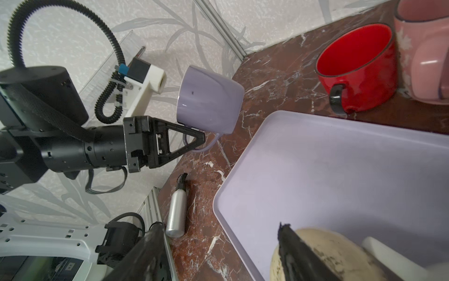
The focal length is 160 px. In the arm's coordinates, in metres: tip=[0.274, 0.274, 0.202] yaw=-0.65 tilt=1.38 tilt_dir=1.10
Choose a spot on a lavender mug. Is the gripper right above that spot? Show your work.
Lavender mug: at (211, 95)
Where the gripper would land: (327, 278)
Offset right in the image: about -0.006 m
Offset up in the image: about 0.168 m
Image right, in the arm's axes = (cos(yaw), sin(yaw)) = (cos(-0.65), sin(-0.65)) = (0.796, -0.605)
Image up, in the arm's axes = (-sin(yaw), cos(yaw)) = (0.605, 0.796)
Move = offset right * image right + offset up * image up = -0.006 * (0.796, -0.605) + 0.168 * (0.605, 0.796) = (0.097, 0.137) m
Target = tip + move = (0.274, 0.274) + (0.097, 0.137) = (0.371, 0.411) m
Length of the move = sqrt(0.097^2 + 0.137^2) = 0.168 m
Lined up (within 0.02 m)? 0.168 >= 0.02, so no
